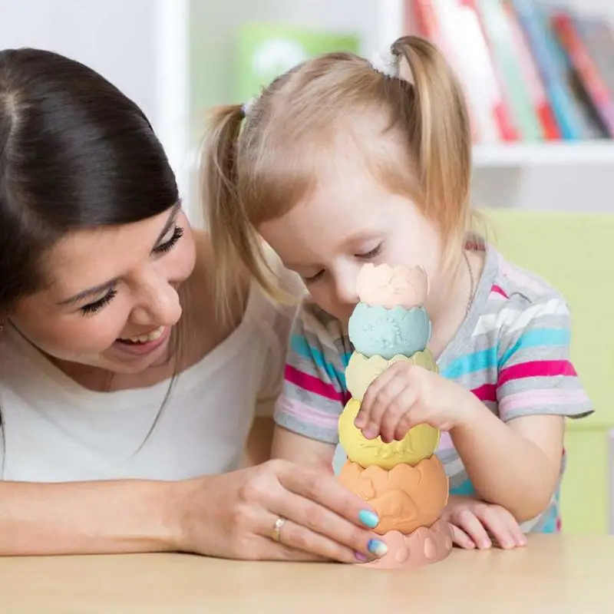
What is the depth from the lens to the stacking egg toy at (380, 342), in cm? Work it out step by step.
Edges: (371, 263), (402, 568)
Real span parallel to the image plane: about 23.7 cm
Span in pixels = sqrt((402 - 371)^2 + (568 - 263)^2) = 307 px
Focal length: about 2280 px
Distance = focal length * real span / span in pixels = 2280 * 23.7 / 307 = 176.0 cm
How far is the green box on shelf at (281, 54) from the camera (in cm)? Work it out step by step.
Edges: (235, 92), (360, 38)
Real span parallel to the image plane: about 20.1 cm
Span in pixels = sqrt((360 - 235)^2 + (92 - 38)^2) = 136 px
Distance = focal length * real span / span in pixels = 2280 * 20.1 / 136 = 337.0 cm
